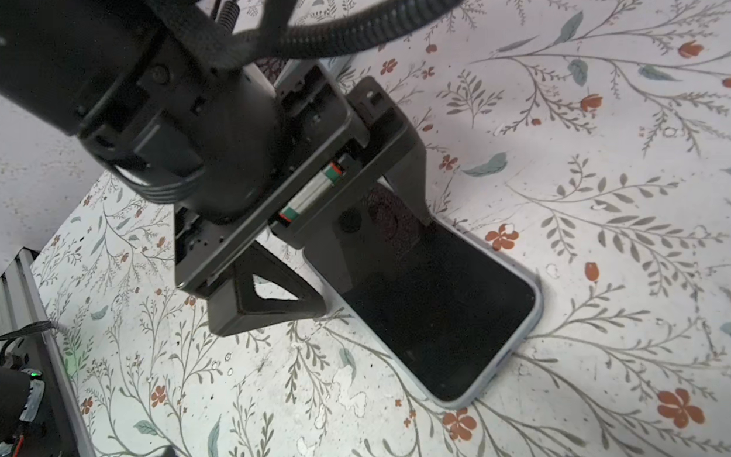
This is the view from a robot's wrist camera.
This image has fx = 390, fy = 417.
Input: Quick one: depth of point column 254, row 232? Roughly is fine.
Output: Point column 254, row 232 lies at roughly 163 mm from the camera.
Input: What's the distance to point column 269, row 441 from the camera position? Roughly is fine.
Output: Looking through the camera, point column 269, row 441 is about 228 mm away.
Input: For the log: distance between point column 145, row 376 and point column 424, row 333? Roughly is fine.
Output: A straight line from point column 145, row 376 to point column 424, row 333 would be 243 mm long.
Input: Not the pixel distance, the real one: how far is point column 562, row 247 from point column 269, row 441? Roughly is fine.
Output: Between point column 562, row 247 and point column 269, row 441, the distance is 195 mm.
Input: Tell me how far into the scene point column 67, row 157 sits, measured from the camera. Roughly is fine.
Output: The camera sees point column 67, row 157 at a depth of 599 mm.
